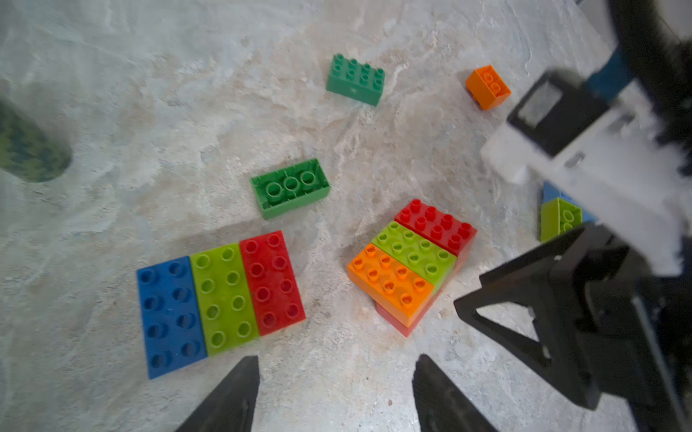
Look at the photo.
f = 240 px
Would the orange brick at (397, 288) require a move to the left to line up with the stationary gripper? Return a boolean. Answer: true
Is the orange brick at (397, 288) supposed to come closer to the camera or go farther from the camera to get to the green brick at (356, 81)? Answer: farther
If the robot picked up the green brick at (356, 81), which horizontal direction would it need to carry it to reach the blue brick at (174, 338)? Answer: left
